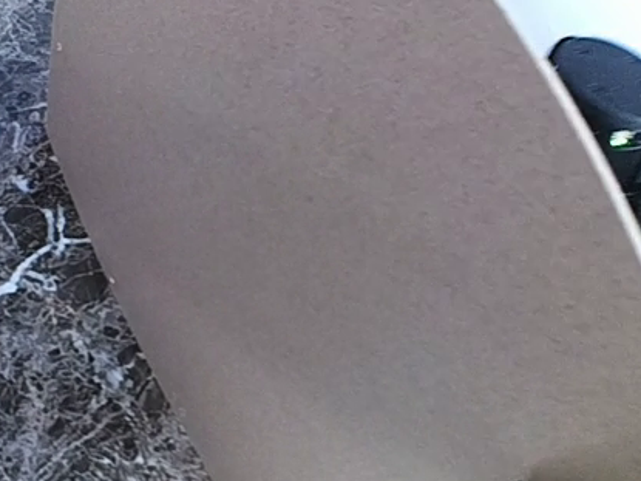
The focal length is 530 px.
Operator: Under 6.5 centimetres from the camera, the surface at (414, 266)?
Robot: no
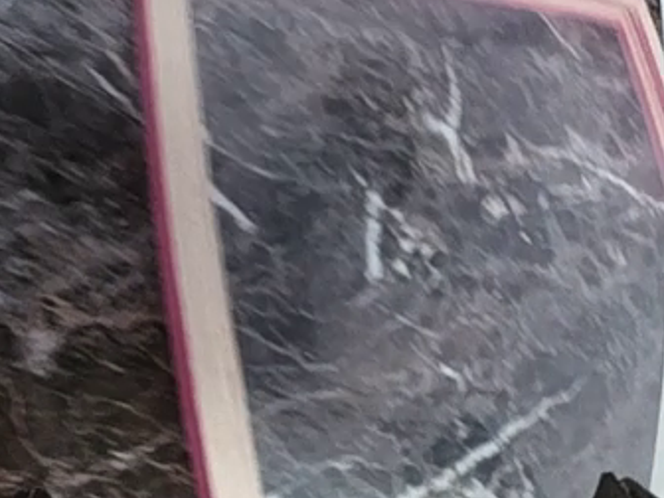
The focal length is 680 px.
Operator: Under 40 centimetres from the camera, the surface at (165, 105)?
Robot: yes
